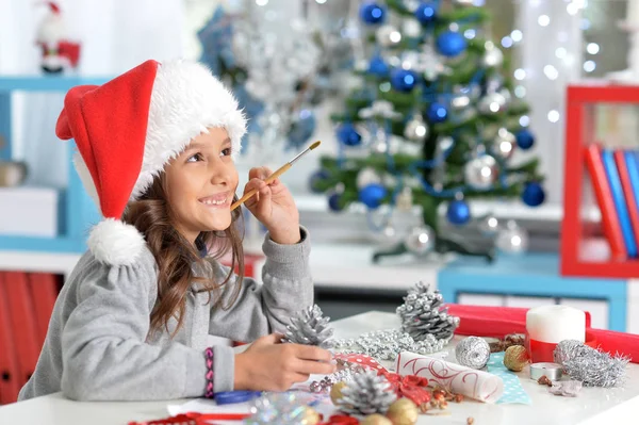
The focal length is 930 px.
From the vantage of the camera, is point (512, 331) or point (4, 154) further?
point (4, 154)

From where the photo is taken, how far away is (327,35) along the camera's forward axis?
10.1ft

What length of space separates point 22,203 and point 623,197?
1760mm

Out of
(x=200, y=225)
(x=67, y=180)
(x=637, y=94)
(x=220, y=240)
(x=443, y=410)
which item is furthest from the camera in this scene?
(x=67, y=180)

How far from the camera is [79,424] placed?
101 centimetres

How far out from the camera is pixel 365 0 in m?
3.18

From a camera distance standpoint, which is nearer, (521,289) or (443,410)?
(443,410)

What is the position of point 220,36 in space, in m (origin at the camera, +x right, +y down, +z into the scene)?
(-0.32, -0.58, 3.06)

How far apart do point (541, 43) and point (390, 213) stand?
32.6 inches

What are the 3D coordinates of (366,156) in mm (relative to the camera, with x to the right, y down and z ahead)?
(152, -181, 2977)

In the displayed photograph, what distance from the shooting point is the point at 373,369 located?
121 centimetres

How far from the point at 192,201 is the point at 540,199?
63.5 inches

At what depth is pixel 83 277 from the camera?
1211 millimetres

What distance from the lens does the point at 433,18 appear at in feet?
8.84

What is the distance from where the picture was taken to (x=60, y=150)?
306 cm

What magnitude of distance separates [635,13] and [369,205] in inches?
41.2

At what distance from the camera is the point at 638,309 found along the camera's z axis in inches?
99.7

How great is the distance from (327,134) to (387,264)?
29.3 inches

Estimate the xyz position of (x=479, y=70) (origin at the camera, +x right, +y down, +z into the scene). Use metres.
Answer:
(0.47, -0.41, 2.71)

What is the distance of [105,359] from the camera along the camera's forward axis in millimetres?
1087

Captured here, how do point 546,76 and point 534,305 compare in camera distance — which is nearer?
point 534,305

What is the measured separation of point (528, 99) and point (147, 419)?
2361 mm

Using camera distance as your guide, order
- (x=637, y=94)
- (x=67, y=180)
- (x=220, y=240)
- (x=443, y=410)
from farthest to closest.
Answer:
1. (x=67, y=180)
2. (x=637, y=94)
3. (x=220, y=240)
4. (x=443, y=410)
